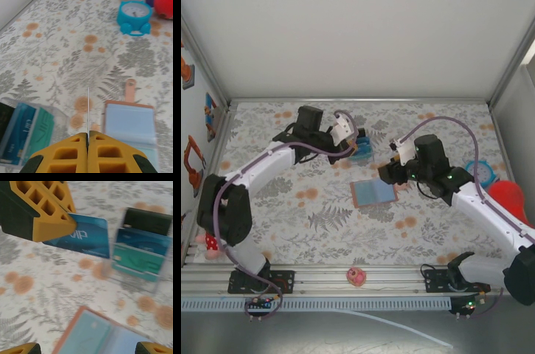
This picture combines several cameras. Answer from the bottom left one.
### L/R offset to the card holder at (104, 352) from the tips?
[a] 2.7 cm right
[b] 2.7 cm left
a

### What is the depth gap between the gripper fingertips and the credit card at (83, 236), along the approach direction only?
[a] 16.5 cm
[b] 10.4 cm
b

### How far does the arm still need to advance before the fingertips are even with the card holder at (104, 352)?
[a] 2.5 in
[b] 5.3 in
b

